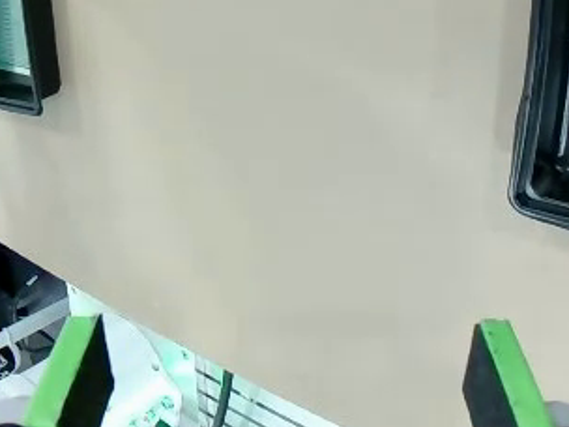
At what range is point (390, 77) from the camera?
1.041ft

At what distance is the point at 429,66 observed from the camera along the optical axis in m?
0.30

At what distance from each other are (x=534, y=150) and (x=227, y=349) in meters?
0.29

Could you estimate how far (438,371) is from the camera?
0.36 meters

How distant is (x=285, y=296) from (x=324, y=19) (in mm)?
174

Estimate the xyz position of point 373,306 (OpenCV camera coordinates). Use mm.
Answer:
(50, 53, 373)

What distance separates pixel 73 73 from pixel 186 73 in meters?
0.12

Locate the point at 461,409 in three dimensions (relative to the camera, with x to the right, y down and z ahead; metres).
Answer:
(0.099, 0.112, 0.360)

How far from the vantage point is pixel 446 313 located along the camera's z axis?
344 mm

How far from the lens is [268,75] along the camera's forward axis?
36.3 centimetres

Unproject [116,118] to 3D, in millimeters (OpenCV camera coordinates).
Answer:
(-118, -66, 459)

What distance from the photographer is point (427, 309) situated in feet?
1.15

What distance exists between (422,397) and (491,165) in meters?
0.15

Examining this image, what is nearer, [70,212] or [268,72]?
[268,72]

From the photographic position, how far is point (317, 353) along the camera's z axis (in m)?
0.42

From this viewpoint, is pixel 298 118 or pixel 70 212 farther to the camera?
pixel 70 212

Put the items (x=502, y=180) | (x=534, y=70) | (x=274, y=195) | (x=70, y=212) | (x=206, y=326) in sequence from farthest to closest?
(x=70, y=212)
(x=206, y=326)
(x=274, y=195)
(x=502, y=180)
(x=534, y=70)

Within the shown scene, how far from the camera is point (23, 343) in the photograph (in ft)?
7.62

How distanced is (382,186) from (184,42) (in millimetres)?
152

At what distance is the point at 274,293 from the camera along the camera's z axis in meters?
0.42

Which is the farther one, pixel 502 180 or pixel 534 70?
pixel 502 180

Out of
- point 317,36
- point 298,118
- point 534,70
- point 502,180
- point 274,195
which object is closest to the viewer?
point 534,70

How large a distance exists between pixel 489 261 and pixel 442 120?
0.239 feet
